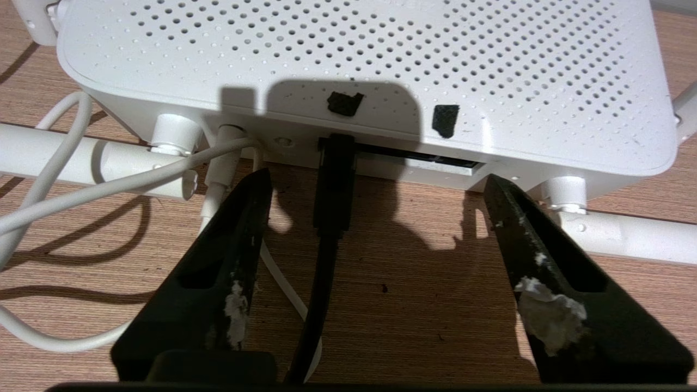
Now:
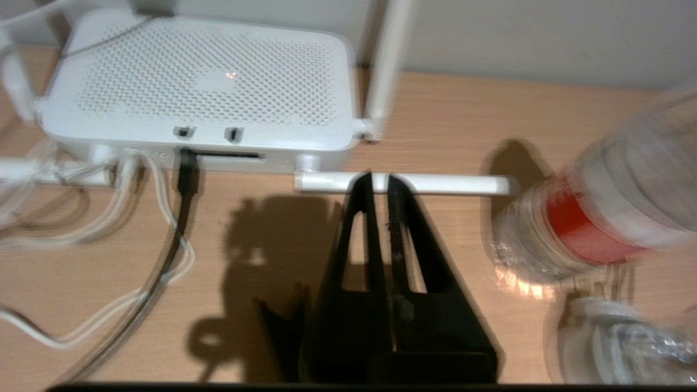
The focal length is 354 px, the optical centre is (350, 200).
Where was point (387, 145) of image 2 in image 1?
hidden
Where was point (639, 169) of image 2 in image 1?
out of view
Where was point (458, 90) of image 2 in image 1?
out of view
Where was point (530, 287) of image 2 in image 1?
out of view
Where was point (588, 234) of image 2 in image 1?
out of view
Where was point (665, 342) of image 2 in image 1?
out of view
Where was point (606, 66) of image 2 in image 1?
out of view
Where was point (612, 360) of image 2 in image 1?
out of view
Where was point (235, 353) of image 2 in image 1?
out of view
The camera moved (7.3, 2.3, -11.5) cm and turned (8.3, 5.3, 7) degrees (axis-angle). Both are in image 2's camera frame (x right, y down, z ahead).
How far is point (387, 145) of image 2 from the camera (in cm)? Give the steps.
Match in image 1: hidden, so can't triangulate
Estimated depth ≈ 29.4 cm
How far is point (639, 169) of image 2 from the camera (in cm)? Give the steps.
Match in image 1: out of view, so can't triangulate
Estimated depth ≈ 16.2 cm
